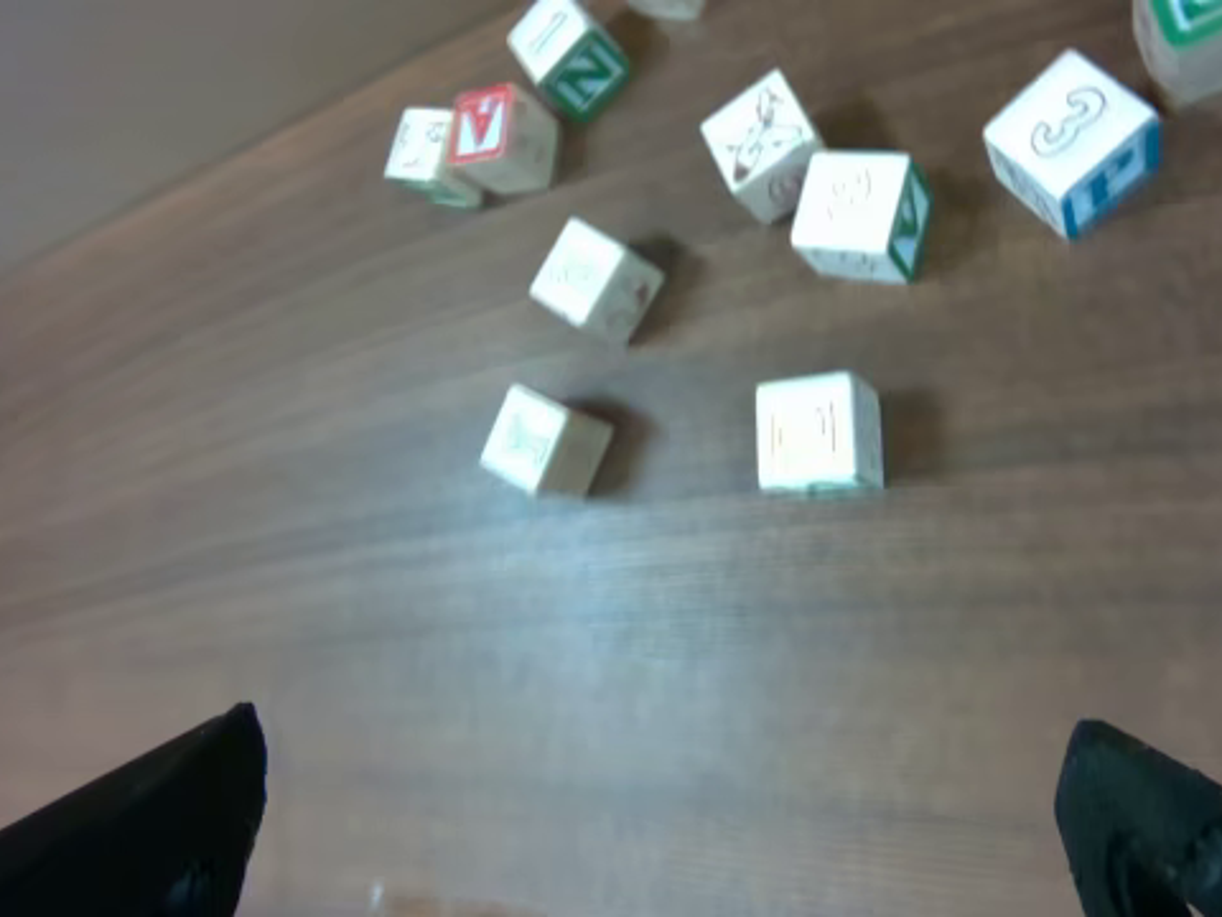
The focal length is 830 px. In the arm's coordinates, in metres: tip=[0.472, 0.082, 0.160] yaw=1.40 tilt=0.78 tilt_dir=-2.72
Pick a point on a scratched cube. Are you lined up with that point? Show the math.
Scratched cube: pixel (1073, 138)
Spot straight below the gripper: (940, 677)
Error right in the picture ≈ 0.047 m
Error up in the picture ≈ 0.138 m
Picture right, in the arm's axes = (cos(yaw), sin(yaw)) = (cos(1.40), sin(1.40)) = (0.170, 0.985)
Picture up, in the arm's axes = (-sin(yaw), cos(yaw)) = (-0.985, 0.170)
Move = error right × picture right + error up × picture up = 0.047 × (0.170, 0.985) + 0.138 × (-0.985, 0.170) = (-0.128, 0.070) m
Target = tip + move = (0.472, 0.082) + (-0.128, 0.070) = (0.344, 0.152) m
Distance to move = √((-0.128)² + 0.070²) = 0.146 m
Lined up (within 0.02 m)? 0.146 ≥ 0.02, so no
